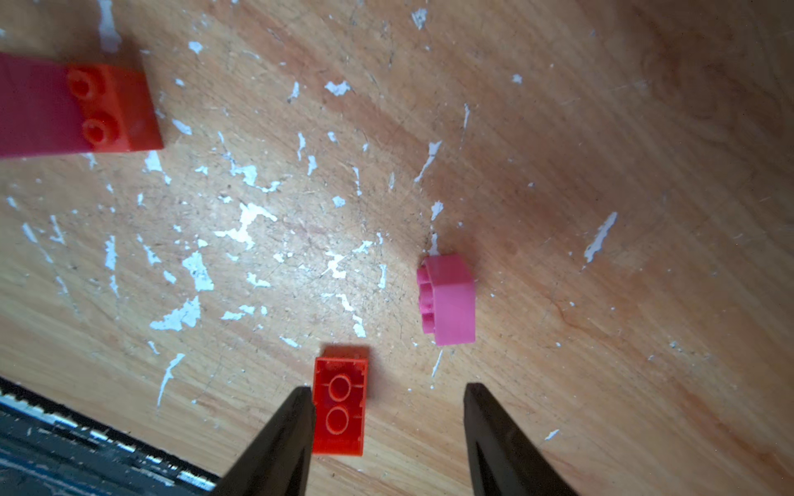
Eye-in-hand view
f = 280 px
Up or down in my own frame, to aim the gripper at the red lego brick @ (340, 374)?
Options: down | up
down

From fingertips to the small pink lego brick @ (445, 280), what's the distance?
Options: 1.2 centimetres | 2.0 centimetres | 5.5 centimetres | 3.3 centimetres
5.5 centimetres

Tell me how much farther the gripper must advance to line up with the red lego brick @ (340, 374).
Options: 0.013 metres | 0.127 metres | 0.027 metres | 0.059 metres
0.059 metres

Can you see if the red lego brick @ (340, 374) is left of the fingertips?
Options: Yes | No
Yes

